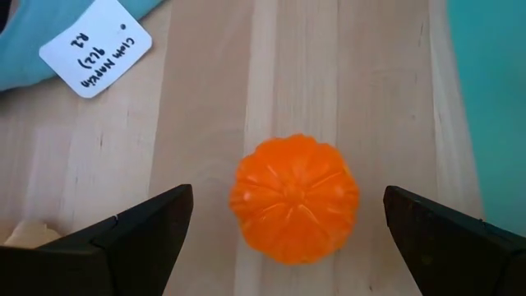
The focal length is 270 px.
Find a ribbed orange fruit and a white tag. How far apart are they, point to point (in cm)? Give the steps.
Ribbed orange fruit: pixel (294, 193), depth ≈ 9.1 cm
White tag: pixel (94, 52), depth ≈ 14.2 cm
Difference in the image plane ≈ 12.2 cm
Depth difference = 14.2 - 9.1 = 5.1 cm
Total distance = sqrt(difference in the image plane^2 + depth difference^2) = sqrt(12.2^2 + 5.1^2) = 13.2 cm
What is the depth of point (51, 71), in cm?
13.8
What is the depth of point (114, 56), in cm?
14.3
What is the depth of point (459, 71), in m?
0.133
